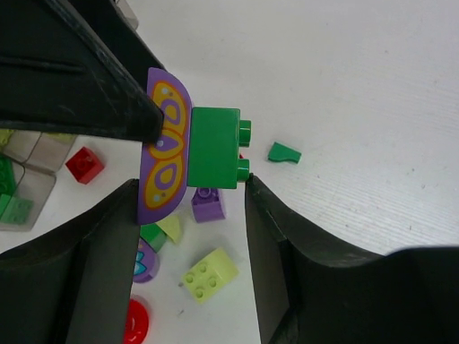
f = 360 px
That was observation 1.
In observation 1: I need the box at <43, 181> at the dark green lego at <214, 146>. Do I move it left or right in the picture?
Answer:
Right
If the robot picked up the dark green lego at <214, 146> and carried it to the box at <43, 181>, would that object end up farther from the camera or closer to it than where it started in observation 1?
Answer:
Farther
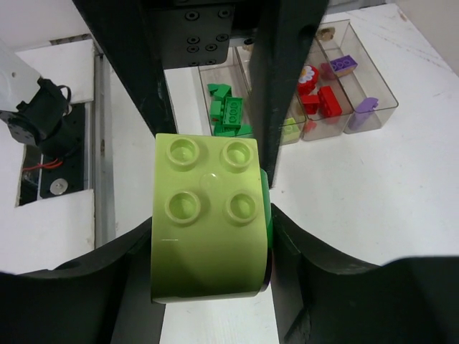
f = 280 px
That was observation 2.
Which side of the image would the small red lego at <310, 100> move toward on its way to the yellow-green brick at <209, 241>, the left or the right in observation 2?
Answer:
Left
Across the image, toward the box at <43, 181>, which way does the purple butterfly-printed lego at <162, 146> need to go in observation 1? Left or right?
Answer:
Left
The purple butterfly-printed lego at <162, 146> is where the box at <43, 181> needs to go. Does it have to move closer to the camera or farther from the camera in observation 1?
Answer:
Closer
